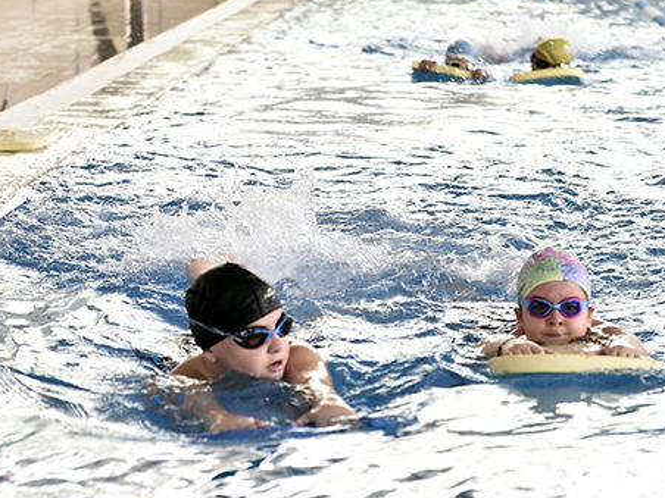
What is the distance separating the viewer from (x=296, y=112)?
24.1 ft

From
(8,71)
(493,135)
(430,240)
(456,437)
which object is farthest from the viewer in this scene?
(8,71)

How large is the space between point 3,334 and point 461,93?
5042 millimetres

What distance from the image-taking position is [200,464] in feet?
8.92

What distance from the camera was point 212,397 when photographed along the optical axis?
9.83ft

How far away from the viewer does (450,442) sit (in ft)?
9.45

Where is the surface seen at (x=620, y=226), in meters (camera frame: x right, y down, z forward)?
(1.04, -0.08, 4.86)

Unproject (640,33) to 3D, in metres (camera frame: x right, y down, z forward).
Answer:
(2.64, -1.85, 11.47)

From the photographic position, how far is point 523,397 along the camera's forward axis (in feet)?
10.3

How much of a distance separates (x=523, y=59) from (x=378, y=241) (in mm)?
5359

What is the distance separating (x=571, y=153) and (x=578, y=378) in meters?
3.20

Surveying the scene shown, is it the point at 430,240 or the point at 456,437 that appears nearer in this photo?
the point at 456,437

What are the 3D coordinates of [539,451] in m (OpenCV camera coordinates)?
(0.44, 0.43, 2.84)

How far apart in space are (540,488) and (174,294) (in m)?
1.66

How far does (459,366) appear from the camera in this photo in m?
3.38

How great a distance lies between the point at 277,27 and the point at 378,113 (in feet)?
13.9

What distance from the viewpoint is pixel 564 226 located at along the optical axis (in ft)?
16.0

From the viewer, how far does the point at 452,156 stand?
615 centimetres

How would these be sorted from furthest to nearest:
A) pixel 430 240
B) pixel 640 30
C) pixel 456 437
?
pixel 640 30 > pixel 430 240 > pixel 456 437

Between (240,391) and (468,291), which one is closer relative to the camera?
(240,391)

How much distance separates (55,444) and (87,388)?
1.26ft

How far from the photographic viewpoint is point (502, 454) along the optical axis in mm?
2815

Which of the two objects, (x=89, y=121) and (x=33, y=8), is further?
(x=33, y=8)
